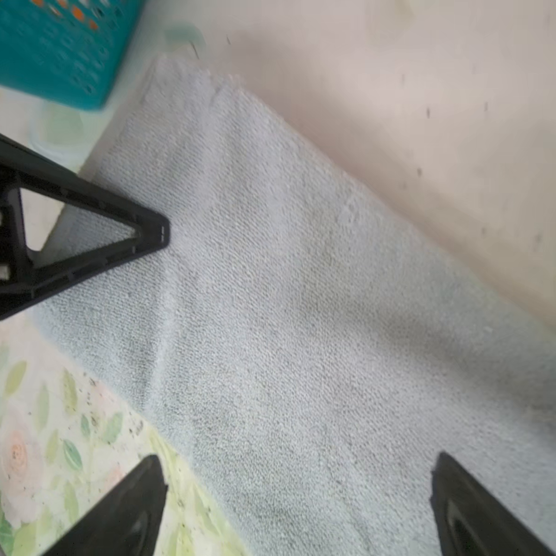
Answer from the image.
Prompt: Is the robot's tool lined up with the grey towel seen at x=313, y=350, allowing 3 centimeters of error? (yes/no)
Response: yes

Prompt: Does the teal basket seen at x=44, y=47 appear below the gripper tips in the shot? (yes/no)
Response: No.

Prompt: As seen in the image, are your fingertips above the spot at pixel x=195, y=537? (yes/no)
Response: Yes.

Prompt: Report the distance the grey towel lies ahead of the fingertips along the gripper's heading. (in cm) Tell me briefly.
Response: 6.8 centimeters or so.

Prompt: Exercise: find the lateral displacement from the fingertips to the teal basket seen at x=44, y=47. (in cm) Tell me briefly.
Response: It's 18.9 centimeters to the left.

